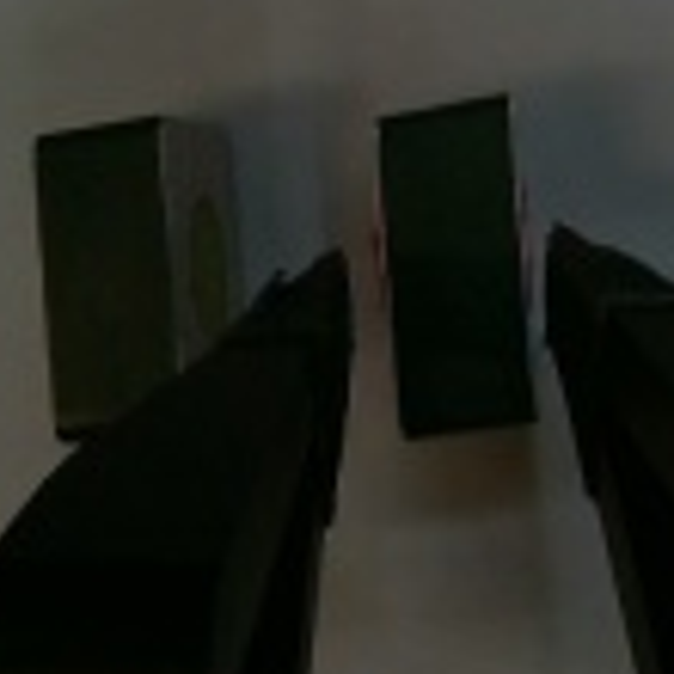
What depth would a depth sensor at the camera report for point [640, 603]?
11.4 cm
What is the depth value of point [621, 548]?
11.9 cm
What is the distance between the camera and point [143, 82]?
18.4 cm
